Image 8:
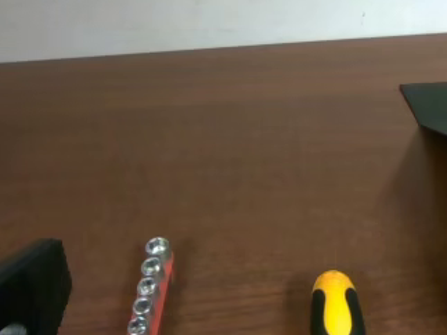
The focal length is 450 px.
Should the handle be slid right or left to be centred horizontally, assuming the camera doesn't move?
left
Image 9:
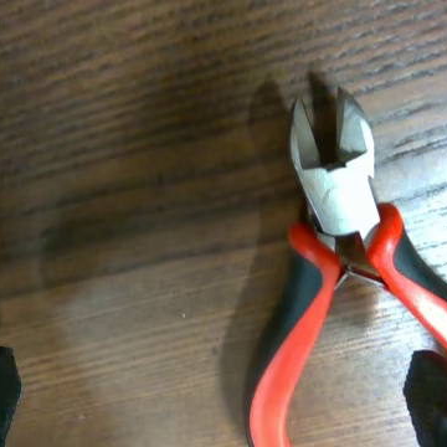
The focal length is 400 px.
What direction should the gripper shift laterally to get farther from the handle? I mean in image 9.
left
